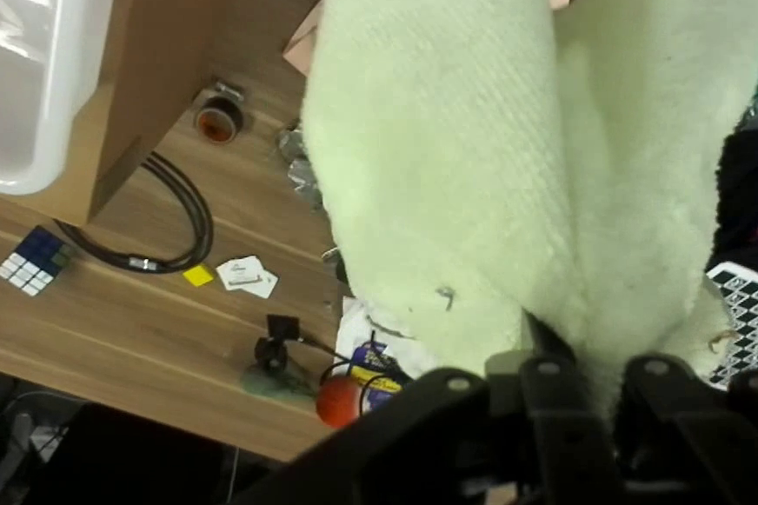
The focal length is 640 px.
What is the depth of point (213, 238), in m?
0.85
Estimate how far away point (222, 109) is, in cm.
70.3
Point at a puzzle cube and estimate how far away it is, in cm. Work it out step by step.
Position in the image: (41, 256)
Endpoints: (15, 285), (57, 237)
Size in pixels = sqrt((57 - 15)^2 + (285 - 237)^2) = 64 px
Real size: about 8.1 cm
Depth = focal length * real size / size in pixels = 640 * 8.1 / 64 = 81.0 cm
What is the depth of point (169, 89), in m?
0.58
